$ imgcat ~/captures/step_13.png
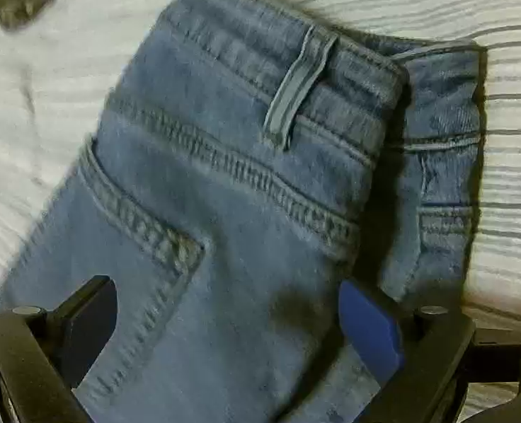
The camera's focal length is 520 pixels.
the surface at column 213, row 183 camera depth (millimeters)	210
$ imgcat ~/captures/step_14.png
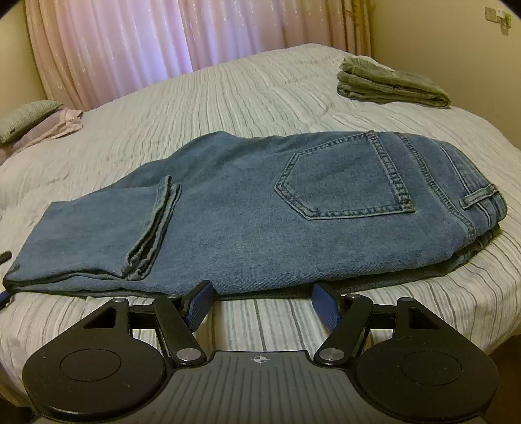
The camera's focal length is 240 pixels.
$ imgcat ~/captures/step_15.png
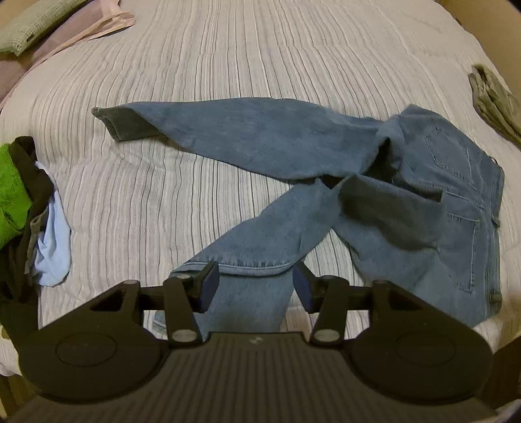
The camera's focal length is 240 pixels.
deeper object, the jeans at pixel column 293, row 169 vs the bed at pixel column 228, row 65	bed
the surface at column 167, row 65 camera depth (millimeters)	437
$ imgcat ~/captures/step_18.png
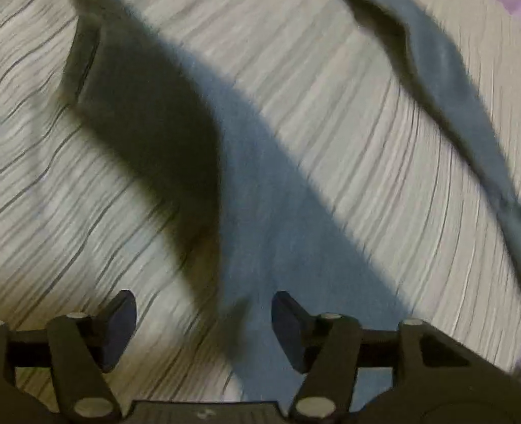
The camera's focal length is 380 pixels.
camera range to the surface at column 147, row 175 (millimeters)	182
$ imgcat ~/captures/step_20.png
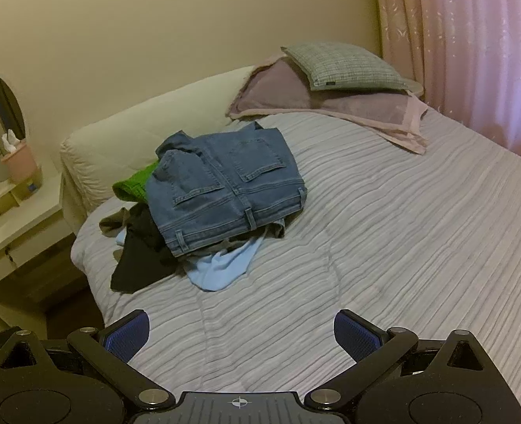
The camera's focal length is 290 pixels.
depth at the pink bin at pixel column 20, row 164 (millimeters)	803
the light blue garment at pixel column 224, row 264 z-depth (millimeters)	577
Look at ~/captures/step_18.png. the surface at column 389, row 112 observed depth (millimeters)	296
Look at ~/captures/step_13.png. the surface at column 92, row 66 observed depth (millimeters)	354
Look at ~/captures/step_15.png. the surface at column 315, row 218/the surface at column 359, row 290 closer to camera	surface at column 359, row 290
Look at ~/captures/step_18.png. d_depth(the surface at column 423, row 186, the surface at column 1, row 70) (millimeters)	131
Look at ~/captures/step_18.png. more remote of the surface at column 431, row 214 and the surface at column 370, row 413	surface at column 431, row 214
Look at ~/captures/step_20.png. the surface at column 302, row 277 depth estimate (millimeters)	552
